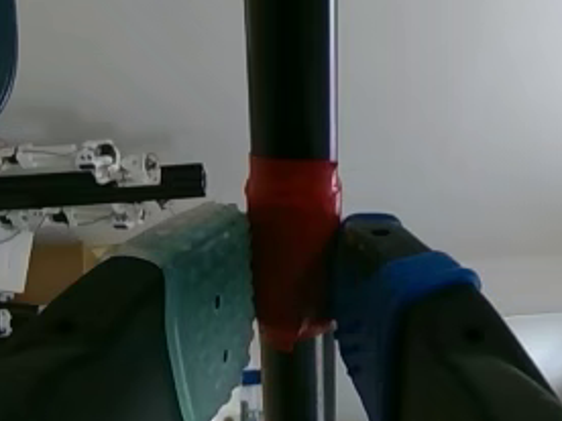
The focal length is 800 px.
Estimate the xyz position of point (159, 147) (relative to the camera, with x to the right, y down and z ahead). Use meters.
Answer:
(-0.292, -0.154, 1.996)

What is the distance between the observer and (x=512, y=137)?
203.2 centimetres

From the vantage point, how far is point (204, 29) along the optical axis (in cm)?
163.1

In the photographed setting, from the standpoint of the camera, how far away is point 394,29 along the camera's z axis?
166.6 centimetres

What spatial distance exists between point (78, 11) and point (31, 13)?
0.294 ft

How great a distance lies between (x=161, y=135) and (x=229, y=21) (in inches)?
16.95

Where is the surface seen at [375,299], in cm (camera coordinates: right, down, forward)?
(1.2, 1.2, 10.3)

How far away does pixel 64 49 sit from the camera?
1.677 meters

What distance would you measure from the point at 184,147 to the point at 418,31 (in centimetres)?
65.8

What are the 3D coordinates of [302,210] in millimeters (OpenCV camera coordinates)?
(3, 0, 121)

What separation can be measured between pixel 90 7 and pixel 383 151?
2.767 ft

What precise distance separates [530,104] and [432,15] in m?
0.437

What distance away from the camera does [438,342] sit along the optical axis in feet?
0.298

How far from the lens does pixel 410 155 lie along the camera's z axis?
2103 millimetres

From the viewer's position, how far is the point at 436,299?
0.098m

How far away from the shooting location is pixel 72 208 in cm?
208.9

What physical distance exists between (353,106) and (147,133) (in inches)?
19.41

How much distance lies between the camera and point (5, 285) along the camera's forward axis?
6.974 ft
